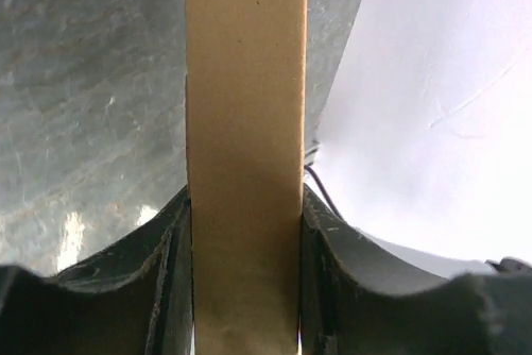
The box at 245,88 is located 2.1 in from the end effector's fingertips.
